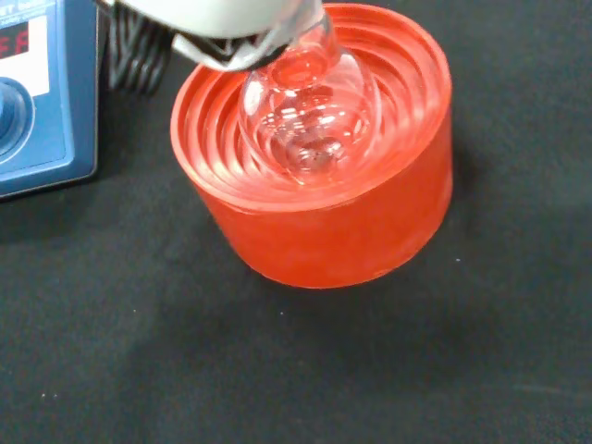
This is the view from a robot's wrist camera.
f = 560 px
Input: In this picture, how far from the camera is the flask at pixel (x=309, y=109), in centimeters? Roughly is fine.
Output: 18 cm.
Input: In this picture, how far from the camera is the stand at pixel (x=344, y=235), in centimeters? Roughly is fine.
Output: 17 cm.
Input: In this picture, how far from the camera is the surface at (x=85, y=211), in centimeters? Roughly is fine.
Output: 25 cm.
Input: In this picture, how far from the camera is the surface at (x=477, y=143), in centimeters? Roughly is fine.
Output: 22 cm.
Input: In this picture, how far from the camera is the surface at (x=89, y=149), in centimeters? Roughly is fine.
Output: 24 cm.
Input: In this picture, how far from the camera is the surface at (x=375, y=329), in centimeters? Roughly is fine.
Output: 19 cm.
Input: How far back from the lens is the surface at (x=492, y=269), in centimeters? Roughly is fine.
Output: 19 cm.
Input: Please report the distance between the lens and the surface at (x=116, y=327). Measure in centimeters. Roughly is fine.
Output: 21 cm.
